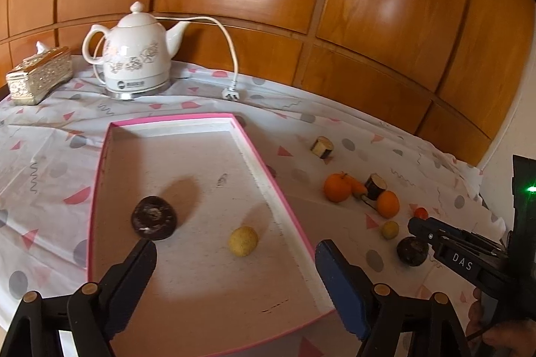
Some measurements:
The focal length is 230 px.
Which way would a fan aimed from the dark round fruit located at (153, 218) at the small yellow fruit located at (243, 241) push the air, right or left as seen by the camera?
right
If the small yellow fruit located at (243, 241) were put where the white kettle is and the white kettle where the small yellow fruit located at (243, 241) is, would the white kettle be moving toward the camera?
yes
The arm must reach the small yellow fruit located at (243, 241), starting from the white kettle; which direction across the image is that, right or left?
right
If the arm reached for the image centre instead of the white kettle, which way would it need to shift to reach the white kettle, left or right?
left
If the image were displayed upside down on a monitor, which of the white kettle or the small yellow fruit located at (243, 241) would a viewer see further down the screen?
the white kettle
